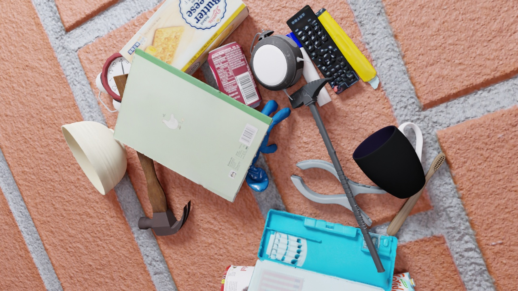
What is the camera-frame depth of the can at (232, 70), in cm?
64.2
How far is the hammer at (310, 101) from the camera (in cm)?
60.1
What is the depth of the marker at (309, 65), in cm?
63.4
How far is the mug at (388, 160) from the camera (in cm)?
59.8
